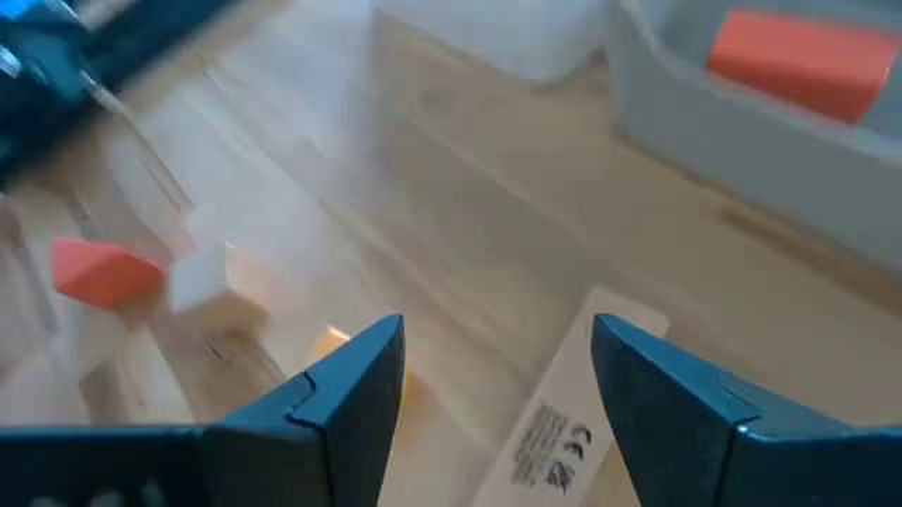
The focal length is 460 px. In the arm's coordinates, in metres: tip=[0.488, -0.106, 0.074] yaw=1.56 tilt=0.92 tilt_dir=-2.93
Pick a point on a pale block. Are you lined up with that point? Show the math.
Pale block: pixel (555, 421)
Spot straight below the gripper: (548, 406)
Error right in the picture ≈ 0.002 m
Error up in the picture ≈ -0.006 m
Picture right, in the arm's axes = (cos(yaw), sin(yaw)) = (cos(1.56), sin(1.56)) = (0.011, 1.000)
Picture up, in the arm's axes = (-sin(yaw), cos(yaw)) = (-1.000, 0.011)
Move = error right * picture right + error up * picture up = 0.002 * (0.011, 1.000) + (-0.006) * (-1.000, 0.011) = (0.006, 0.002) m
Goal = tip + move = (0.488, -0.106) + (0.006, 0.002) = (0.494, -0.104) m
Length of the move = sqrt(0.006^2 + 0.002^2) = 0.006 m
Lined up (within 0.02 m)? 0.006 < 0.02, so yes
